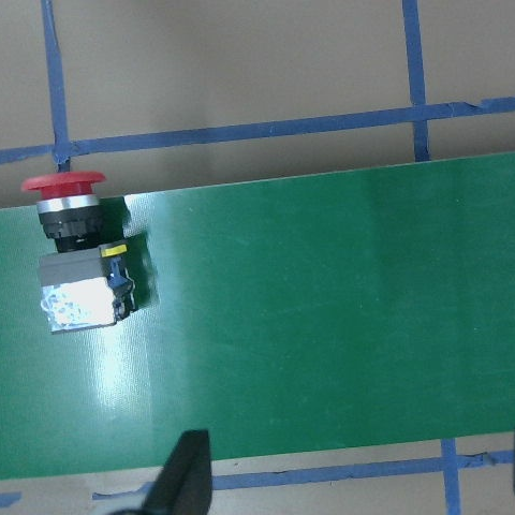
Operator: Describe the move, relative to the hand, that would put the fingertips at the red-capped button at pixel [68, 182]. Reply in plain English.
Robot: Go 144 mm left, 85 mm up and 108 mm forward.
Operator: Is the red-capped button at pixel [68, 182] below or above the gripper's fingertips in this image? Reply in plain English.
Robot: The red-capped button at pixel [68, 182] appears above the gripper's fingertips in the image.
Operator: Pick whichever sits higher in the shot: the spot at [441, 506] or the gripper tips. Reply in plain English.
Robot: The gripper tips are higher in the shot.
